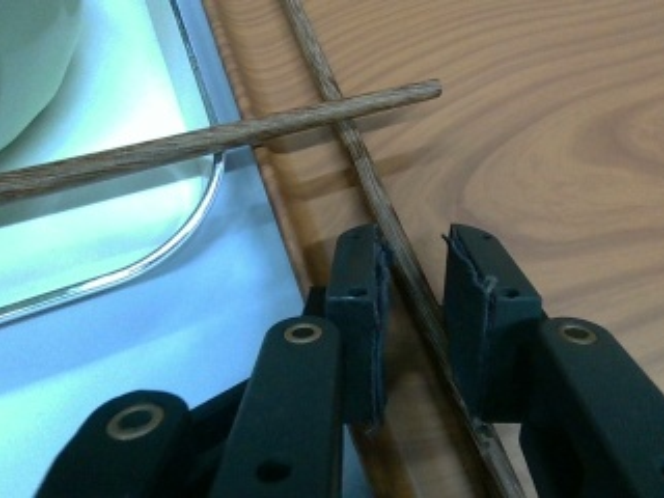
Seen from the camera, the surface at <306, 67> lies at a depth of 0.133 meters.
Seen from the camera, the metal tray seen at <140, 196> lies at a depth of 0.120 meters.
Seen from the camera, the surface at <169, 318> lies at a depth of 0.112 meters.
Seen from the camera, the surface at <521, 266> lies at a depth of 0.114 meters.
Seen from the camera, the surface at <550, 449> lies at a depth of 0.064 meters.
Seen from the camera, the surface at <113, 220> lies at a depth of 0.118 meters.
